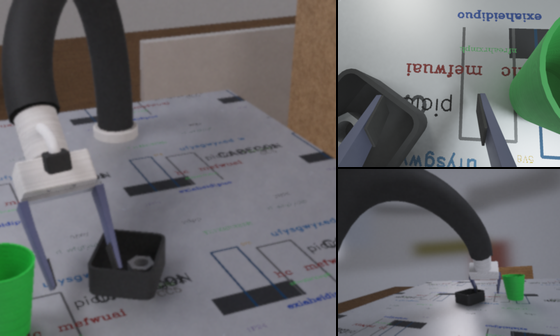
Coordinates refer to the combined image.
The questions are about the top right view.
What distance is the tray seen at (396,123) from the camera at? Round it.
Answer: Around 18 cm.
Depth estimate for the surface at (453,3), please. Round it.
Answer: Approximately 21 cm.
Along the viewing direction, how far away is the surface at (405,32)? Round it.
Answer: About 20 cm from the camera.
Is it the surface at (494,0) or the surface at (343,164) that's farther from the camera?
Answer: The surface at (494,0) is the more distant one.
